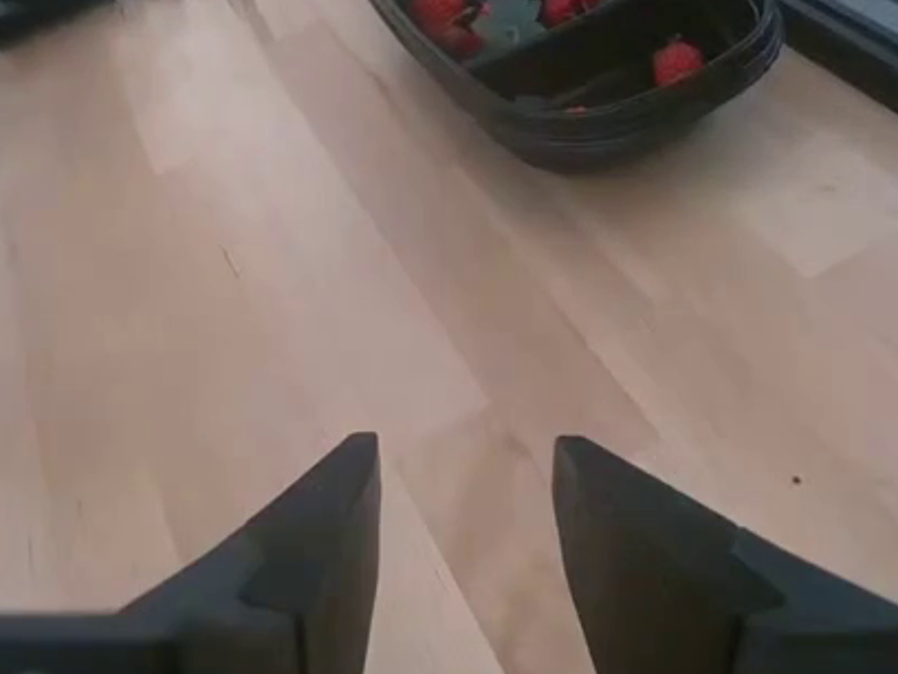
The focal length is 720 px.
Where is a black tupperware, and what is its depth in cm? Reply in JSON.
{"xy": [557, 84], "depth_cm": 37.0}
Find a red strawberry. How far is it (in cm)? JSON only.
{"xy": [681, 51], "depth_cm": 36.0}
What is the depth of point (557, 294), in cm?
31.5
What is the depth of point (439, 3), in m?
0.408
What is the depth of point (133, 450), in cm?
31.2
